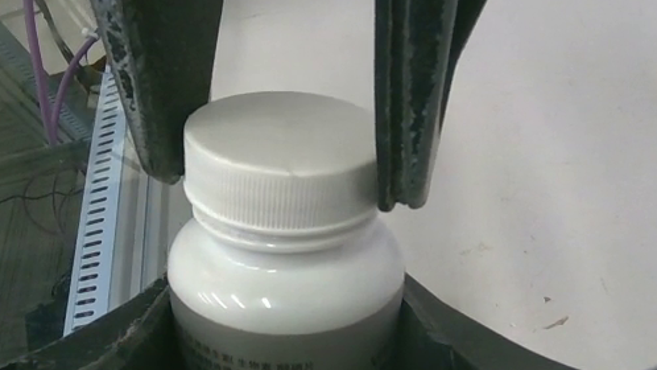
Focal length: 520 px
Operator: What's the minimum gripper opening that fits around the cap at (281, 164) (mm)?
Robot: 34 mm
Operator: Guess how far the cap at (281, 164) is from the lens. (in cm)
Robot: 8.4 cm
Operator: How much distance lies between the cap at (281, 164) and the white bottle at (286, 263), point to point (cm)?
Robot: 1.8 cm
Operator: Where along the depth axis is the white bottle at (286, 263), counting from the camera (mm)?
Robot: 91 mm
